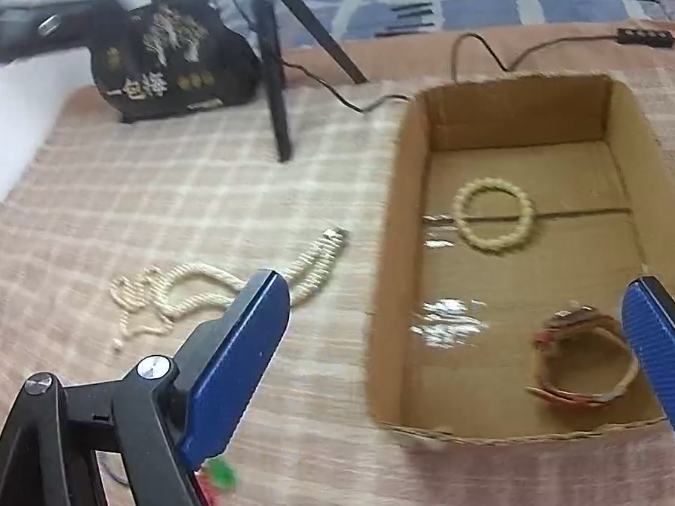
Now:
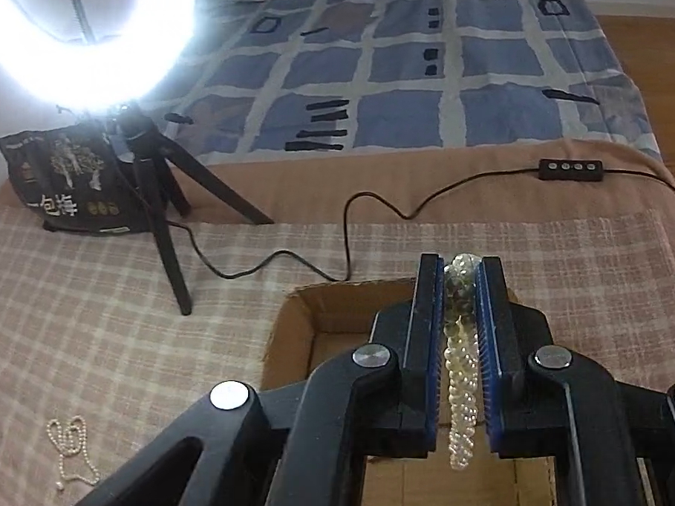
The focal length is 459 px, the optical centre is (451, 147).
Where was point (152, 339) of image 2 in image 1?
[248, 182]
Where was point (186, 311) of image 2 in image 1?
[285, 158]
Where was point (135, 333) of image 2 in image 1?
[228, 181]
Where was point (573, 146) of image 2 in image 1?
[643, 24]
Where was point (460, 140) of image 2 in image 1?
[540, 22]
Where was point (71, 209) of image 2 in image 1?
[160, 88]
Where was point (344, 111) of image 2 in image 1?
[429, 9]
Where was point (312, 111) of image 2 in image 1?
[397, 12]
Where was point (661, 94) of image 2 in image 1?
out of view
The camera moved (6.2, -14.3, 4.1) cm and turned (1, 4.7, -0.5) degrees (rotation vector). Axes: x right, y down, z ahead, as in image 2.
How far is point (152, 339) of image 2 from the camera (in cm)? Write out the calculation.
In image 1: (248, 182)
Lens distortion: too large to triangulate
Estimated depth ≈ 33.5 cm
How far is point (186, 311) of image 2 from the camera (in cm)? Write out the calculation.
In image 1: (285, 158)
Lens distortion: too large to triangulate
Estimated depth ≈ 36.1 cm
